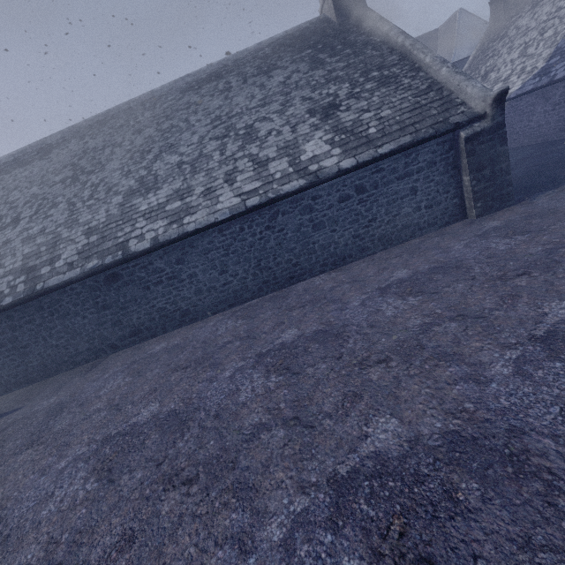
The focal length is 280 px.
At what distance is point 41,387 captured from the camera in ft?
30.9

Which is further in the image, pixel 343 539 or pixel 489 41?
pixel 489 41

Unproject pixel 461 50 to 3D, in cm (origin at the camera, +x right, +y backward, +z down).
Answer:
(1740, -2750, -2256)

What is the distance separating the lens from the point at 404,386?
3.99 meters

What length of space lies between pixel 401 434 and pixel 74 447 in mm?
6151

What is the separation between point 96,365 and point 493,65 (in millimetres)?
29088

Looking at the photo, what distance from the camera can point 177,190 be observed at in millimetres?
9586

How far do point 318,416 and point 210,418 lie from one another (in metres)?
1.98

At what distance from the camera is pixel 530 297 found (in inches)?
185

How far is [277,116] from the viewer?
10.1 meters

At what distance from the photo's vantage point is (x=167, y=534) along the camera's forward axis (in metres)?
3.30

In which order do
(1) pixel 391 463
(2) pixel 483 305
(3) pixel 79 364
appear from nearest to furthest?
(1) pixel 391 463, (2) pixel 483 305, (3) pixel 79 364

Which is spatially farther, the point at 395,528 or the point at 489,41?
the point at 489,41

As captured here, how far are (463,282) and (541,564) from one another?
467cm

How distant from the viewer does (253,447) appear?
3.99m

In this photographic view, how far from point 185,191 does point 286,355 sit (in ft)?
22.1

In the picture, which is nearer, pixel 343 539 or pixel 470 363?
pixel 343 539

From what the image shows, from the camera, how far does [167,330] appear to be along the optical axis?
386 inches

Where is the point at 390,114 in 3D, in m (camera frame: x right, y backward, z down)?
(3.42, -8.92, -5.31)

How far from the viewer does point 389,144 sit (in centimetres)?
837

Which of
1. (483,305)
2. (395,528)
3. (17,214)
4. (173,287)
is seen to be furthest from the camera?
(17,214)

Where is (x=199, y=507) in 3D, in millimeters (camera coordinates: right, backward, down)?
(-1023, -3465, 2756)

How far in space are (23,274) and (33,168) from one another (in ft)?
20.9
